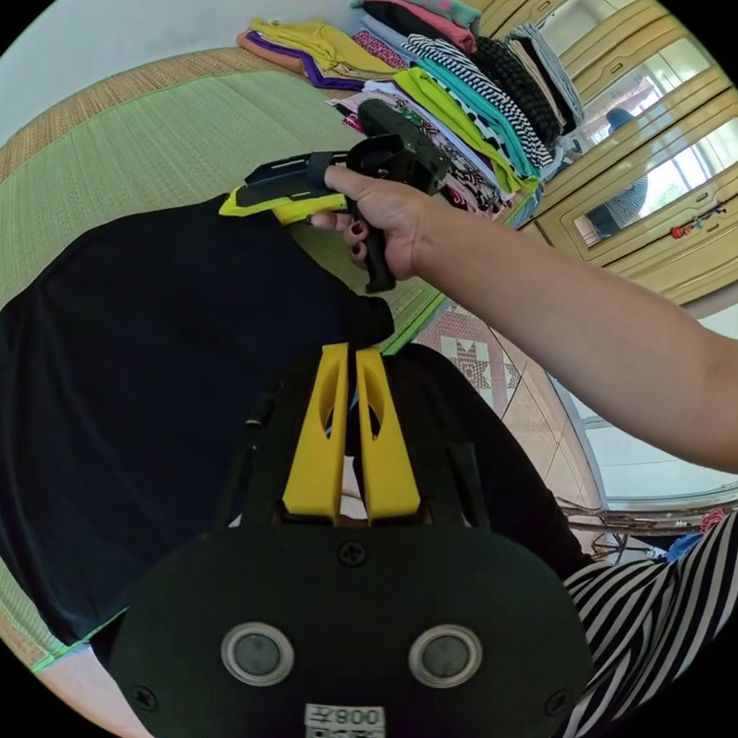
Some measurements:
(1) Less than 0.08 m between the lens and pixel [415, 568]?
Solution: Yes
(2) Let me know the depth of pixel [386, 553].
Solution: Pixel [386, 553] sits about 0.049 m away.
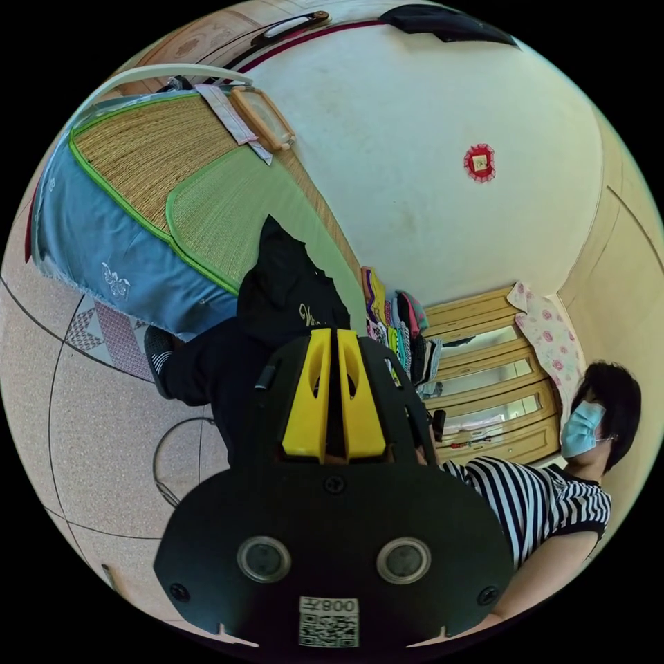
(3) Less than 4.7 m between the lens and pixel [496, 304]?
Solution: Yes
(4) Let me know the depth of pixel [484, 270].
Solution: Pixel [484, 270] sits about 2.253 m away.
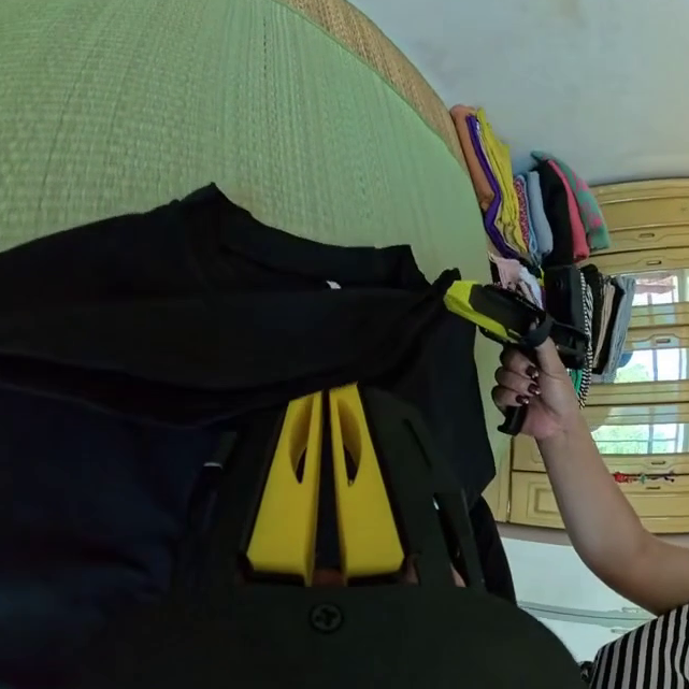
(5) Less than 5 m between the lens and pixel [515, 527]?
Solution: Yes
(6) Let me know the depth of pixel [539, 518].
Solution: Pixel [539, 518] sits about 2.031 m away.
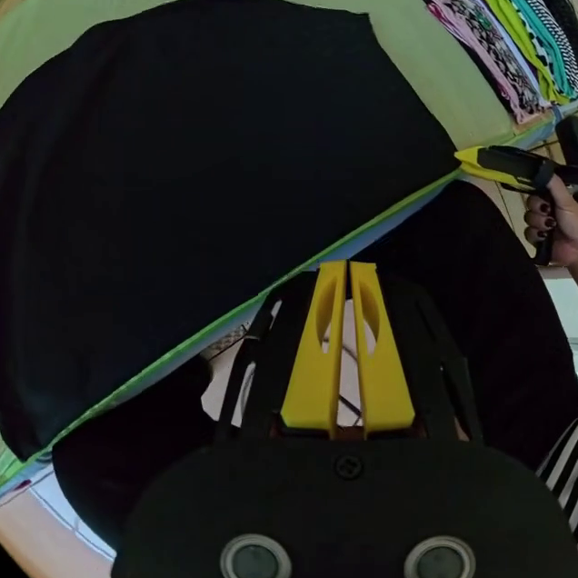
(7) Less than 0.2 m between the lens and pixel [218, 70]?
Solution: No
(8) Let me know the depth of pixel [450, 125].
Solution: Pixel [450, 125] sits about 0.475 m away.
